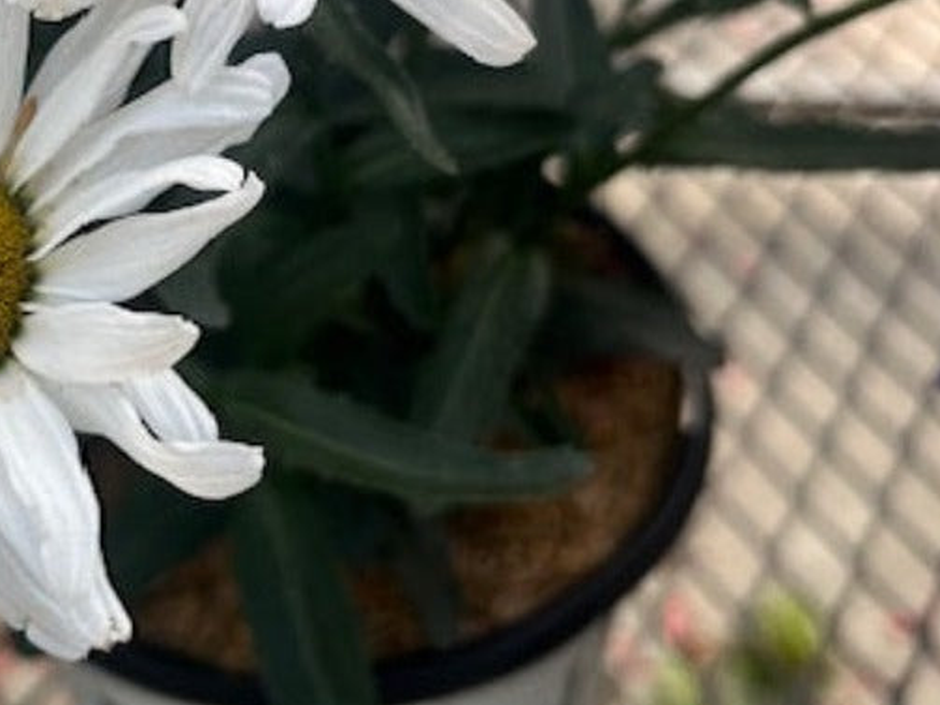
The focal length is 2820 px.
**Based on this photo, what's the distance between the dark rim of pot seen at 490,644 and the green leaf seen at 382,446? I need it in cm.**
8.1

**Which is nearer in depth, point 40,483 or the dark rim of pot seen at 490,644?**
point 40,483

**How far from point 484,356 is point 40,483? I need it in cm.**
16.4

